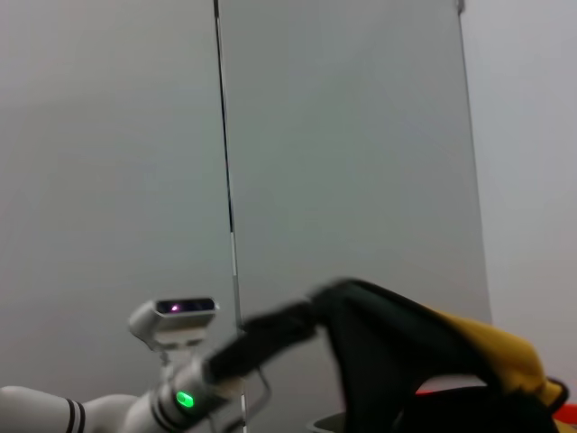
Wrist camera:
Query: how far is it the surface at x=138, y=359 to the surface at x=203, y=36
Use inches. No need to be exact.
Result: Approximately 19 inches.
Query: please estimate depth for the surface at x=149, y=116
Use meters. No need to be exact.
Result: Approximately 0.78 meters.
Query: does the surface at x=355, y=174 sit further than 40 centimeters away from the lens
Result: Yes.
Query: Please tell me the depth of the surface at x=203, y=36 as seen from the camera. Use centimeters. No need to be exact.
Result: Approximately 82 centimeters.
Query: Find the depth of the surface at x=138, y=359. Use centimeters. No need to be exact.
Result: Approximately 72 centimeters.
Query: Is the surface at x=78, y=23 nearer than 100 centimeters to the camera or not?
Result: Yes.
